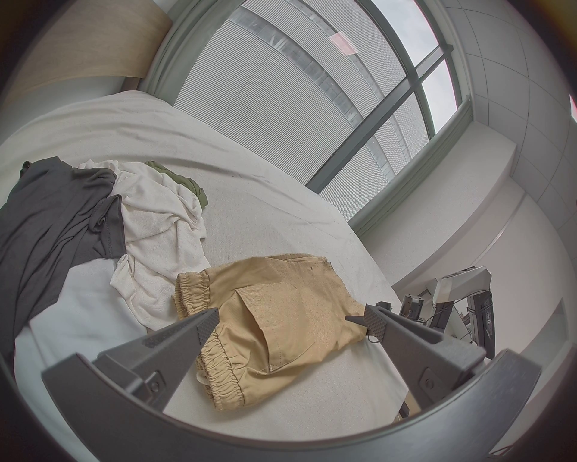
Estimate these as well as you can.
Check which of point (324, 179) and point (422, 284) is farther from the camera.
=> For point (324, 179) versus point (422, 284), the deeper object is point (422, 284).
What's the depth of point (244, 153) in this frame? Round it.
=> Judging by eye, point (244, 153) is 0.8 meters from the camera.
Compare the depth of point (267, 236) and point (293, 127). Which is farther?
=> Comparing point (267, 236) with point (293, 127), the object at greater depth is point (293, 127).
